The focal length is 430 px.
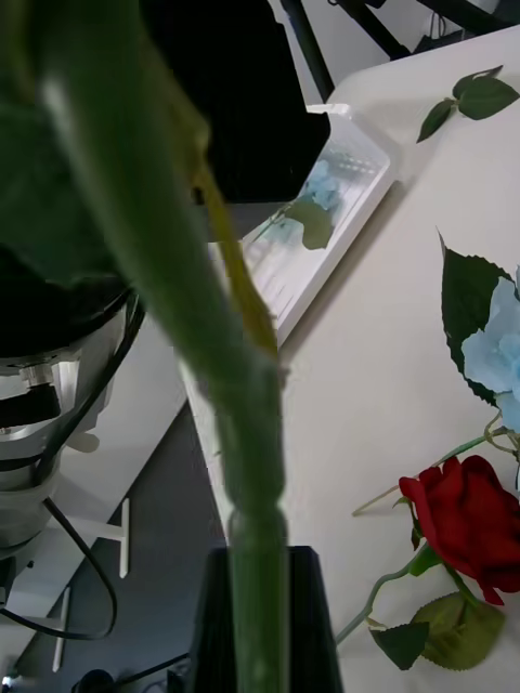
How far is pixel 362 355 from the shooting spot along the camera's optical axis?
492mm

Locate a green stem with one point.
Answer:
[233, 433]

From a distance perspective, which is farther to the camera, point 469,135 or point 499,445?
point 469,135

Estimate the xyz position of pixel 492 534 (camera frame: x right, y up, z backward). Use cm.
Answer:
(14.3, -11.2, -25.3)

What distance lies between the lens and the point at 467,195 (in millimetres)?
453

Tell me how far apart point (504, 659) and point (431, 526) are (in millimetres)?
92

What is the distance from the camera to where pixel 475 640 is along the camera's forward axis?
28.3cm

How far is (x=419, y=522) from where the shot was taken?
291 millimetres

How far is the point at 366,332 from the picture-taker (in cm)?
50.1

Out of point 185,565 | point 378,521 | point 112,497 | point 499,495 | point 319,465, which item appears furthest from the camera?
point 112,497

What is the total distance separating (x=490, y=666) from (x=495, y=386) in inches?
8.06

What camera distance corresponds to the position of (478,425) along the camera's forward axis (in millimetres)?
343

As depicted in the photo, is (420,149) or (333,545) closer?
(333,545)

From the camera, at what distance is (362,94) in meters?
0.770

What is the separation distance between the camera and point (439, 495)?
0.912 feet

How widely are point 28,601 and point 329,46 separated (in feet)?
12.994

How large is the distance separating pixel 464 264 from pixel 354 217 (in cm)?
33.0

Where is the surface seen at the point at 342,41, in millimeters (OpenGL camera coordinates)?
(422, 1466, -2013)
